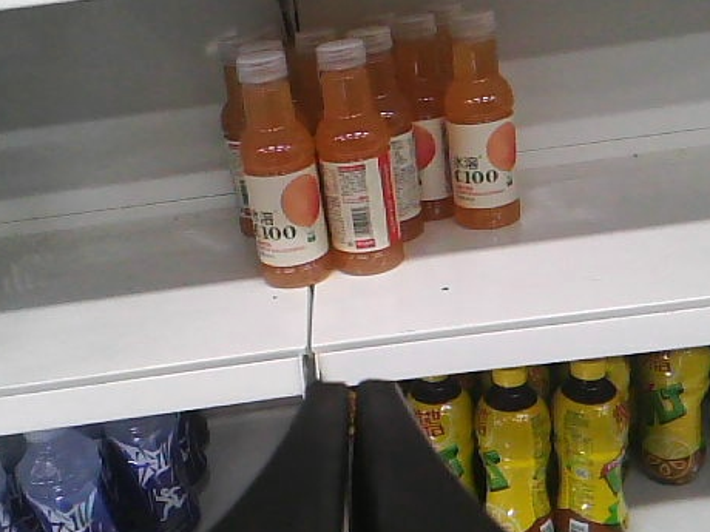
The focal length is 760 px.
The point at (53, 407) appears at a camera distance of 57cm.
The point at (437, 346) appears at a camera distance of 57cm.
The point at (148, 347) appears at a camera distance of 61cm.
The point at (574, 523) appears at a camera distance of 73cm.
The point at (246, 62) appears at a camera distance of 60cm.
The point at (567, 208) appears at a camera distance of 75cm.
